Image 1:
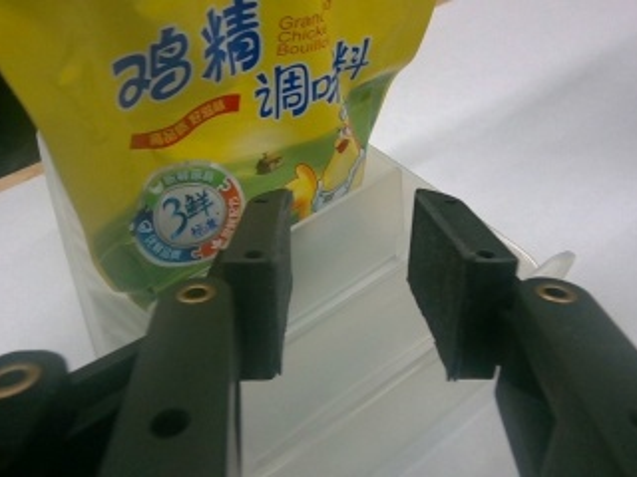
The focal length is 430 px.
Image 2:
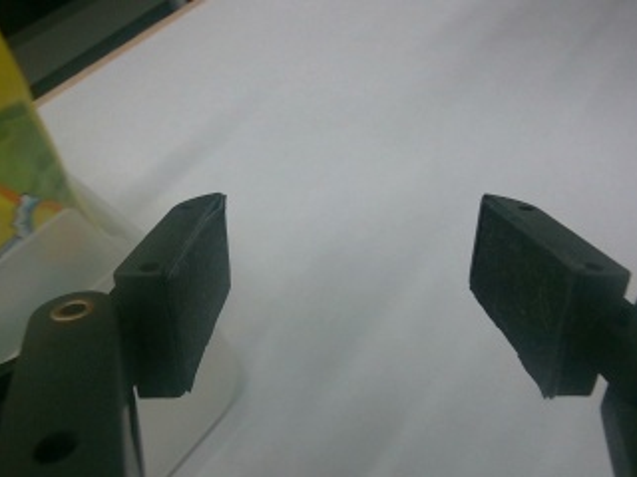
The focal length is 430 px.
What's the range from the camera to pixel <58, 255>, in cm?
18.7cm.

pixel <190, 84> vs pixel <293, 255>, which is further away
Pixel <190, 84>.

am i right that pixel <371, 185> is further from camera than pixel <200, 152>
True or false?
False.

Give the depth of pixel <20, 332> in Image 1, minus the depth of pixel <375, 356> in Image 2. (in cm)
8.1cm.

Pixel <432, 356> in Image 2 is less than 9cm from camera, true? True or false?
False.

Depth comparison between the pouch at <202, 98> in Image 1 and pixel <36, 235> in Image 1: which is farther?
Pixel <36, 235> in Image 1.

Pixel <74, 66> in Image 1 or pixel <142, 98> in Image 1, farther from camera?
Pixel <142, 98> in Image 1.

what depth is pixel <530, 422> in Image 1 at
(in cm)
7.1cm.

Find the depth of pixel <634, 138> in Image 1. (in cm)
28.9cm.

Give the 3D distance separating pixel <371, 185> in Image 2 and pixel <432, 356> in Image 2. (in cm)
10.1cm.

